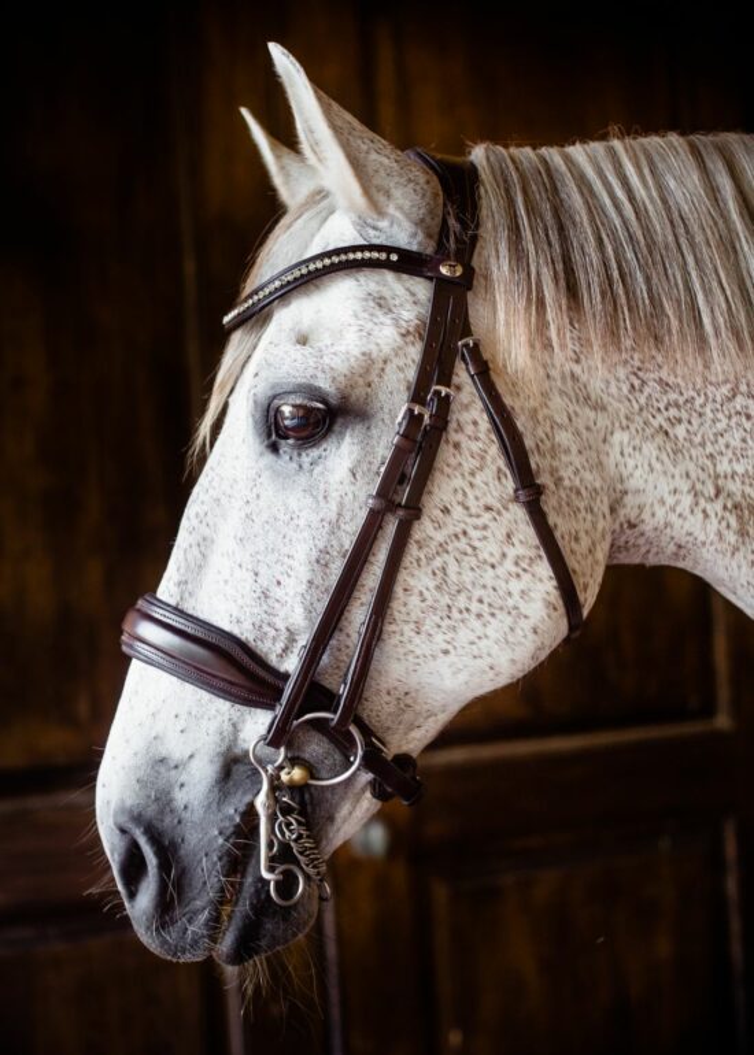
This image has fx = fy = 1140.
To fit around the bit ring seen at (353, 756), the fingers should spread 2.4 in.
